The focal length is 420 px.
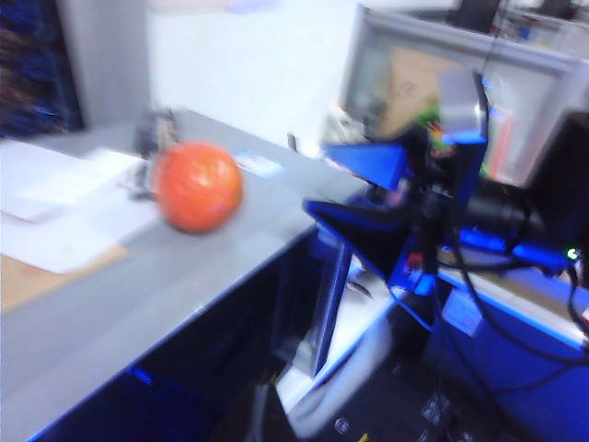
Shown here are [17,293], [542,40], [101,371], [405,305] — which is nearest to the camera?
[101,371]

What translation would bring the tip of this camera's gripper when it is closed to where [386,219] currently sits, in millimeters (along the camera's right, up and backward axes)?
(66, 40, -187)

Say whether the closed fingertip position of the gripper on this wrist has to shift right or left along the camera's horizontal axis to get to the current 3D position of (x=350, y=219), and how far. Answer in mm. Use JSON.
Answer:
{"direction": "right", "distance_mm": 43}

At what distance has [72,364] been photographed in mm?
250

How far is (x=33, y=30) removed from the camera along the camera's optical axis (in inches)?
23.29

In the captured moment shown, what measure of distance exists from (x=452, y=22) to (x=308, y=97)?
0.672 meters

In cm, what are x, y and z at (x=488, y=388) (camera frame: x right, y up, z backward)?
(37.0, -33.1, -83.6)

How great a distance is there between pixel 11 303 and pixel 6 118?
16.19 inches

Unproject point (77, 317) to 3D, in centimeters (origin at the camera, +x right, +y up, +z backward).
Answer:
(-14.9, -6.3, -27.8)

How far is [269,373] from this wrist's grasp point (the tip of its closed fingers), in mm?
495

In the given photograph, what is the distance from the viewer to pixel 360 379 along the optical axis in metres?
0.859

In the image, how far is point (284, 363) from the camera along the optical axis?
22.89 inches

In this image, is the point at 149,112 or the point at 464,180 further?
the point at 149,112

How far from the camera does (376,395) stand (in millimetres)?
838

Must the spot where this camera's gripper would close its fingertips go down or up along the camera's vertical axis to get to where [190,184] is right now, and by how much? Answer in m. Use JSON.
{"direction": "up", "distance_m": 0.067}

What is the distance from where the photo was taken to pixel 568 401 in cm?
73.5

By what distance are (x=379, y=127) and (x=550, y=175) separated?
897mm

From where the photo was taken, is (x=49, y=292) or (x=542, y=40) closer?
(x=49, y=292)

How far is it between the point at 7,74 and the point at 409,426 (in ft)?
2.866

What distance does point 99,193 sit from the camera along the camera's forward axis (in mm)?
401

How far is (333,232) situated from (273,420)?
0.724 ft

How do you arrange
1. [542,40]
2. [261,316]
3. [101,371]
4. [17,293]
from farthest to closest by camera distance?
1. [542,40]
2. [261,316]
3. [17,293]
4. [101,371]

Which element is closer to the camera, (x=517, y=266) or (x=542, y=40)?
(x=517, y=266)

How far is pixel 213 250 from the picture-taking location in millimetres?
356

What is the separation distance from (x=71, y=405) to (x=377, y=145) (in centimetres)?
28.0

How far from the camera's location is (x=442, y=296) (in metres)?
0.849

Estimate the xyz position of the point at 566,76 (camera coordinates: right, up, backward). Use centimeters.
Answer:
(60.1, 33.1, -95.4)
